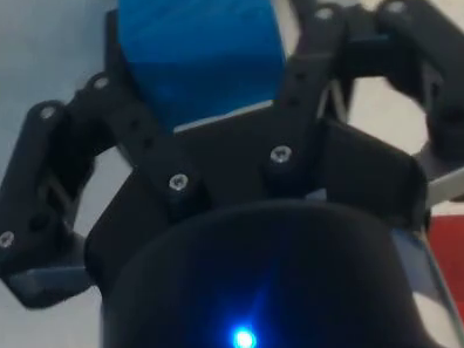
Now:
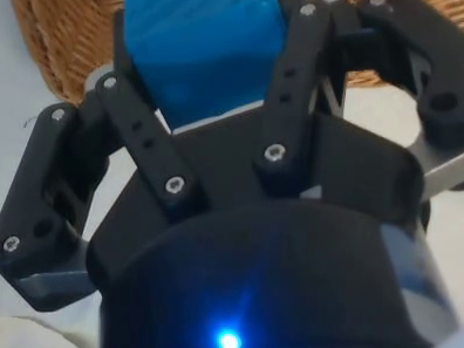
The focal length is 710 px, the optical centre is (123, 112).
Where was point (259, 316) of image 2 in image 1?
on the gripper
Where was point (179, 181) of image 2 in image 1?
moved
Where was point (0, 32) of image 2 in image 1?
out of view
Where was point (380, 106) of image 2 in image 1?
out of view
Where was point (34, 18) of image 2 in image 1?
out of view
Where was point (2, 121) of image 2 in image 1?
out of view
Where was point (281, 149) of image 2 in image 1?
moved
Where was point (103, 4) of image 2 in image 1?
out of view
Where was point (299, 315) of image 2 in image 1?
on the gripper
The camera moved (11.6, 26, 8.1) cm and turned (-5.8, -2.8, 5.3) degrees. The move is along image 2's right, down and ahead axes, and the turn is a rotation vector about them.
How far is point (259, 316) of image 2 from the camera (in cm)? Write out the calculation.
Same point in image 1: it moves with the camera, so can't triangulate
Depth by eye: about 10.7 cm
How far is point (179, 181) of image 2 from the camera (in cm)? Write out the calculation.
Same point in image 1: it moved, so can't triangulate
Depth by eye: about 14.1 cm
